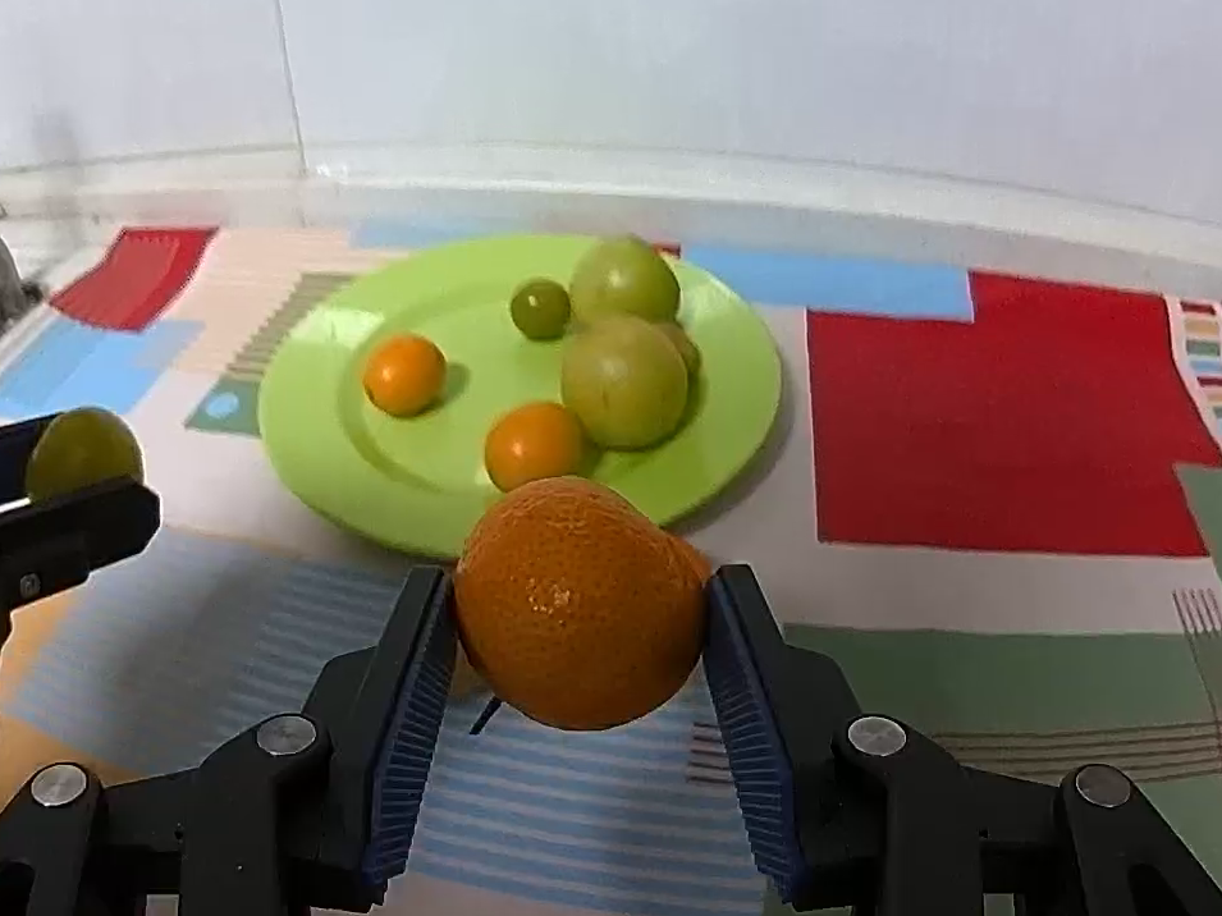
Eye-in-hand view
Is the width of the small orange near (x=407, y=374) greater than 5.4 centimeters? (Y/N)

N

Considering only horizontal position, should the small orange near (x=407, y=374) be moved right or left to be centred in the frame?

right

